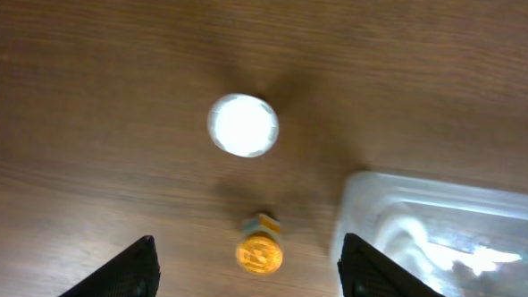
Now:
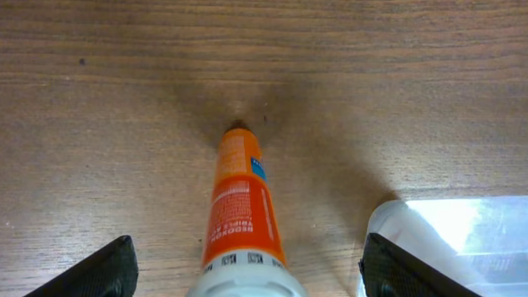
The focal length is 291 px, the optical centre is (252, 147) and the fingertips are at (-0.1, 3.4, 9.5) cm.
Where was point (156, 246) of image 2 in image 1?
[183, 178]
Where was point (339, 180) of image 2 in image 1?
[327, 149]
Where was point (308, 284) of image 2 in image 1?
[293, 235]
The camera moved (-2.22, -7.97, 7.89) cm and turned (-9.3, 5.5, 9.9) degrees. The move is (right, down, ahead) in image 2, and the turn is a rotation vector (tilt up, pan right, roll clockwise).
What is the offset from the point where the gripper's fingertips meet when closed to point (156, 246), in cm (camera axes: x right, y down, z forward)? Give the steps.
Same point in image 1: (183, 178)
Lens distortion: small
With the camera's turn undone = (183, 178) rotated by (9.3, -5.5, -9.9) degrees = (156, 145)
Shift in y = 145 - 246 = -101 px
Pixels from centre = 145 - 147 = -2 px
Depth = (focal length · move down - pixels from centre · move ahead) / shift = (291 · (-7.97) - (-2) · 7.89) / (-101) = (-2319.27 - (-15.78)) / (-101) = -2303.49 / (-101) = 22.8 cm
Right of the camera = (x - centre x) · depth / focal length = (156 - 252) · 22.8 / 291 = -7.5 cm
Down from the camera = (y - centre y) · depth / focal length = (246 - 147) · 22.8 / 291 = 7.8 cm
From the fingertips = (right, down, depth) - fingertips = (-7.5, 7.8, 22.8) - (-0.1, 3.4, 9.5) = (-7.4, 4.4, 13.3) cm
Is that point where the fingertips would close? no
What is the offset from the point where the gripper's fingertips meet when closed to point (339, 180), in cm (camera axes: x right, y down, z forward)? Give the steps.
Same point in image 1: (327, 149)
Lens distortion: small
With the camera's turn undone = (327, 149) rotated by (9.3, -5.5, -9.9) degrees = (294, 91)
Shift in y = 91 - 180 = -89 px
Pixels from centre = 91 - 147 = -56 px
Depth = (focal length · move down - pixels from centre · move ahead) / shift = (291 · (-7.97) - (-56) · 7.89) / (-89) = (-2319.27 - (-441.84)) / (-89) = -1877.43 / (-89) = 21.1 cm
Right of the camera = (x - centre x) · depth / focal length = (339 - 252) · 21.1 / 291 = 6.3 cm
Down from the camera = (y - centre y) · depth / focal length = (180 - 147) · 21.1 / 291 = 2.4 cm
From the fingertips = (right, down, depth) - fingertips = (6.3, 2.4, 21.1) - (-0.1, 3.4, 9.5) = (6.4, -1.0, 11.6) cm
Is that point where the fingertips would close? no
